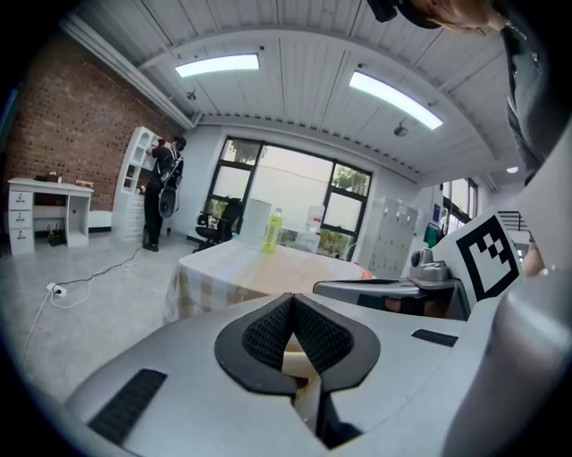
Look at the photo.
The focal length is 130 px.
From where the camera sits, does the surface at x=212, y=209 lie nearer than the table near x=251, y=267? No.
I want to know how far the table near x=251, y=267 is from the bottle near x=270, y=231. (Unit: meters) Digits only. 0.24
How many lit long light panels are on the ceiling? Two.
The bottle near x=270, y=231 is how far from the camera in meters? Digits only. 0.62
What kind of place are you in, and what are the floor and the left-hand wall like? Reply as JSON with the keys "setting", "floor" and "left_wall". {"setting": "indoor room", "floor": "smooth, light grey", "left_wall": "brick"}
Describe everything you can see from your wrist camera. Beyond my gripper's dark, textured fingers is a table with a pale cloth, with a yellow-green bottle standing near its far edge. Behind it are a black office chair, large dark-framed windows and grey lockers, while a person in dark clothes stands by a white shelving unit on the left, near a white desk with drawers. Another person is partly visible at the top right, and a black-and-white square marker is on the right.
